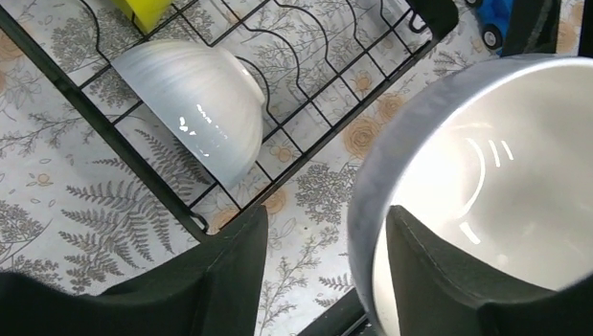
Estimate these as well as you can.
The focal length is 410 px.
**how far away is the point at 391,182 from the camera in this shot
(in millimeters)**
109 mm

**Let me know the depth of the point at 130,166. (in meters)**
0.309 m

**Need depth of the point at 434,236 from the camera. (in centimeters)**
10.6 cm

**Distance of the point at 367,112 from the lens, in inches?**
15.6 in

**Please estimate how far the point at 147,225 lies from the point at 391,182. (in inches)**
11.9 in

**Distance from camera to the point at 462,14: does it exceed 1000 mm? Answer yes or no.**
no

